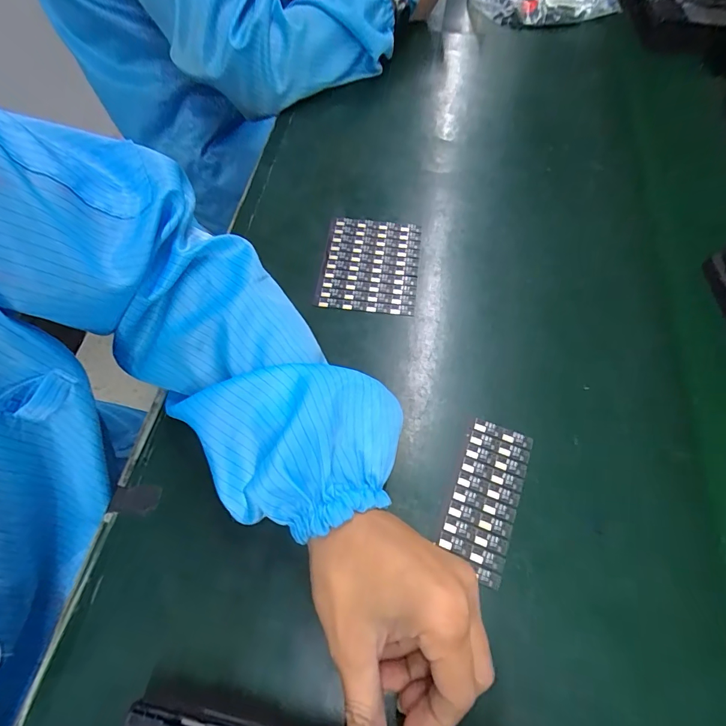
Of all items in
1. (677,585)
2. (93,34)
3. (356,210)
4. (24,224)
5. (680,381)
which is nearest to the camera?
(24,224)

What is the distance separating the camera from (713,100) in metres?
0.696

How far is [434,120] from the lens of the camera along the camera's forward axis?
1.450 ft

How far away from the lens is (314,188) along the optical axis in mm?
400

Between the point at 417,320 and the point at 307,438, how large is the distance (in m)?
0.154

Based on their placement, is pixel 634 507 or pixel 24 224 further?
pixel 634 507

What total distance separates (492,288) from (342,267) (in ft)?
0.424

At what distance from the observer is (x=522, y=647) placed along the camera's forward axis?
0.741 ft

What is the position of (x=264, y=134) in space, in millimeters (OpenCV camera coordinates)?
(-152, -351, 610)

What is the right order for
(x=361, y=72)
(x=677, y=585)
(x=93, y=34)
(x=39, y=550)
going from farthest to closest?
(x=93, y=34) > (x=361, y=72) > (x=39, y=550) > (x=677, y=585)

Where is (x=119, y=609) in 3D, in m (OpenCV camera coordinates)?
(-0.146, 0.148, 0.238)

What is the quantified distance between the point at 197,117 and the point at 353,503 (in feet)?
2.096

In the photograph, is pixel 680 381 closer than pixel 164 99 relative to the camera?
Yes

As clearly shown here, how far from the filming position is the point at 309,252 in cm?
35.2

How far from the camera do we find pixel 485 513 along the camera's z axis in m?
0.254

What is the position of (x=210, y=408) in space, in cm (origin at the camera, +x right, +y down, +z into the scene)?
(-8.7, 2.6, 22.7)

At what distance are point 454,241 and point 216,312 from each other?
0.728ft

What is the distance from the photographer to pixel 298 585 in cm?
24.2

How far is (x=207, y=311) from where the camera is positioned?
247mm

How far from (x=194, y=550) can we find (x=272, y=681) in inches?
3.42

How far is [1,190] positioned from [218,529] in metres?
0.212

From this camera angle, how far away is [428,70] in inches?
19.43
